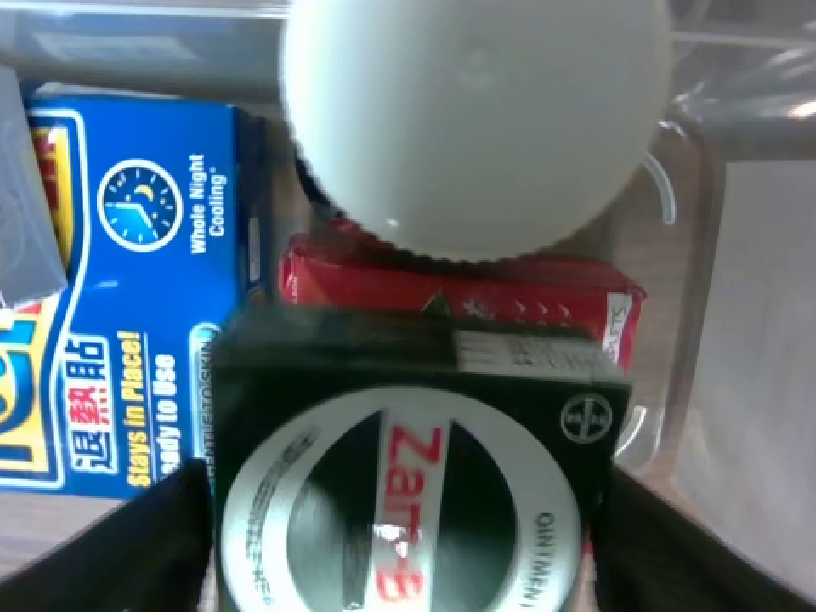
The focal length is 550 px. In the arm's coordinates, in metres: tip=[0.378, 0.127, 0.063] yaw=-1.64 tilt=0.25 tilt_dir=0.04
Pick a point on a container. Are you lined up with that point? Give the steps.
Container: pixel (774, 226)
Spot straight below the gripper: (400, 506)
Gap right in the image ≈ 0.096 m
Gap up in the image ≈ 0.046 m
Image right, in the arm's axes = (cos(yaw), sin(yaw)) = (cos(-1.64), sin(-1.64)) = (-0.069, -0.998)
Image up, in the arm's axes = (-sin(yaw), cos(yaw)) = (0.998, -0.069)
Move = gap right × image right + gap up × image up = 0.096 × (-0.069, -0.998) + 0.046 × (0.998, -0.069) = (0.039, -0.099) m
New position = tip + move = (0.378, 0.127) + (0.039, -0.099) = (0.417, 0.028) m
Distance to move = √(0.039² + (-0.099)²) = 0.106 m
Lined up (within 0.02 m)? 0.106 ≥ 0.02, so no
